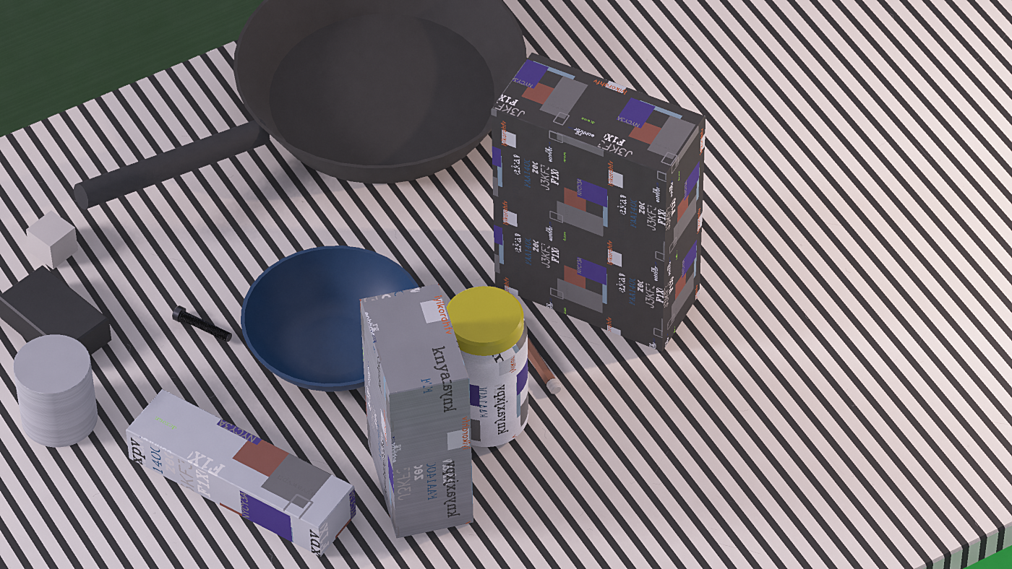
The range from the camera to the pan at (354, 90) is 3.49 m.
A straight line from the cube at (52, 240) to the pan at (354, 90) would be 0.30 m long.
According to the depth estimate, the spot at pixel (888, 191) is 3.42 m from the camera.
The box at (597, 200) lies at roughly 3.21 m from the camera.
